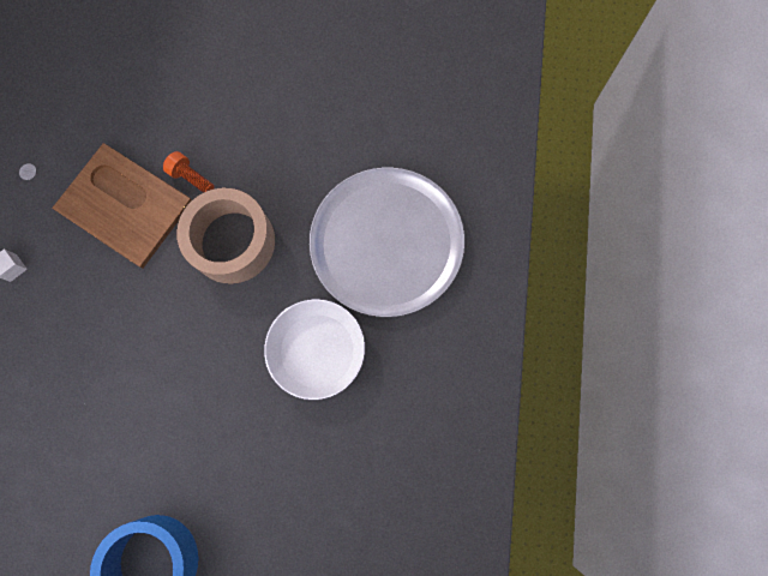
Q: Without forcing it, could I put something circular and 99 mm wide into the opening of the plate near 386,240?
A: yes
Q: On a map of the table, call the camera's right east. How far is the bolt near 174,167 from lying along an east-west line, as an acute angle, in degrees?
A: 37 deg
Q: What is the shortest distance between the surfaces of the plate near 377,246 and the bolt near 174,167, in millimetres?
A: 132 mm
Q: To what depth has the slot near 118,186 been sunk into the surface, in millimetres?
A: 7 mm
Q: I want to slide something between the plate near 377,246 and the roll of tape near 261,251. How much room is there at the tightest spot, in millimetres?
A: 45 mm
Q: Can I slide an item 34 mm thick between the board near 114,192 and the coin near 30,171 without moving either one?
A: yes
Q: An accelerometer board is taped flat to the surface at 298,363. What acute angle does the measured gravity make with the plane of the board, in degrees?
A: 90 deg
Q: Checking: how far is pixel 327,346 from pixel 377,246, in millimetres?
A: 134 mm
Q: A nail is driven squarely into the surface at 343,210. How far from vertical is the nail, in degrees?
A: 1 deg
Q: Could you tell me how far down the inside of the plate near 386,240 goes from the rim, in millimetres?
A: 12 mm
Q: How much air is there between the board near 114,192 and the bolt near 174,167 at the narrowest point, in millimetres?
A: 10 mm
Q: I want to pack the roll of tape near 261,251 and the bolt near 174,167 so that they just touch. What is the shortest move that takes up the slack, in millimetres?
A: 13 mm
